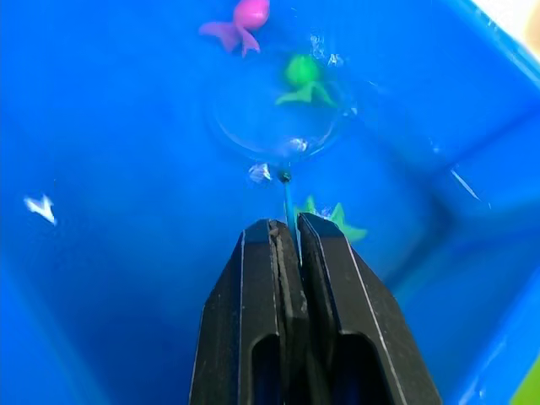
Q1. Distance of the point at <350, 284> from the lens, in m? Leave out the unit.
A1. 0.065

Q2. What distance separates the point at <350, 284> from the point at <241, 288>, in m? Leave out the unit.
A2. 0.021

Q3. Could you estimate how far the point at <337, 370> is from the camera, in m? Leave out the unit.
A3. 0.060

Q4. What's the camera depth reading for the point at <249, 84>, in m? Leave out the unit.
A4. 0.173

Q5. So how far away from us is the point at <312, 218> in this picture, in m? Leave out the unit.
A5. 0.084

